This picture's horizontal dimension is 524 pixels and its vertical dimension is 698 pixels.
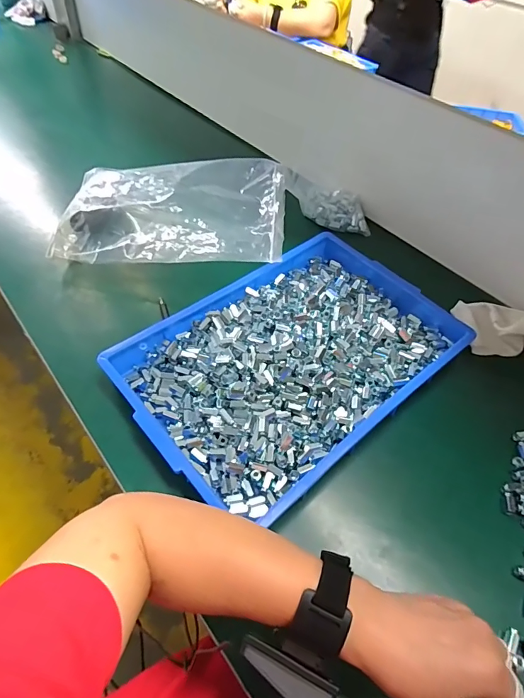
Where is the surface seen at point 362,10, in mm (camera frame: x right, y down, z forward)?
(438, -1481, 1791)

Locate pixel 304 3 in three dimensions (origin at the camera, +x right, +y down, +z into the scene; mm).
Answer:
(147, -1187, 1406)

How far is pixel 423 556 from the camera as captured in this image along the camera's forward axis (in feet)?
1.408

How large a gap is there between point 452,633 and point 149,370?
41.7 centimetres

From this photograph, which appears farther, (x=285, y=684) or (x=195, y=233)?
(x=195, y=233)

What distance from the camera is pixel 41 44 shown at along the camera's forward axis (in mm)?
1584

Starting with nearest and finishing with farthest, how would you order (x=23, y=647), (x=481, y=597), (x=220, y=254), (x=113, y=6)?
(x=23, y=647) < (x=481, y=597) < (x=220, y=254) < (x=113, y=6)

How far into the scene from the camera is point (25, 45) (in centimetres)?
157.5

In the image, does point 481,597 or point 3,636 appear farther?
point 481,597

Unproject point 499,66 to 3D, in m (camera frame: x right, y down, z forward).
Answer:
(1.271, -1.510, 2.192)

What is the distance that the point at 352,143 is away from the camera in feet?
2.521

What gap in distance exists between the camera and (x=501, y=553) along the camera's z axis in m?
0.431

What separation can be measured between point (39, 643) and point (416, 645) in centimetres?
22.6

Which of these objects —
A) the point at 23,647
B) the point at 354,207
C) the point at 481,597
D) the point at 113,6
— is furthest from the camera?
the point at 113,6

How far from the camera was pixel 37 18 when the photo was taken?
60.42 inches

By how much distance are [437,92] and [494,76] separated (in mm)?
290

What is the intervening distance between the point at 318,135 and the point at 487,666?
872mm

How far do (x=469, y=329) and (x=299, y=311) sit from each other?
235 millimetres

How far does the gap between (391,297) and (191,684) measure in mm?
559

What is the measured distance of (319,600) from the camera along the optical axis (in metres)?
0.270

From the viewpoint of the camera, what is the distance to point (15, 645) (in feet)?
0.632

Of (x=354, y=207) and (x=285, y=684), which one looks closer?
(x=285, y=684)

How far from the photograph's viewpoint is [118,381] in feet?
1.634
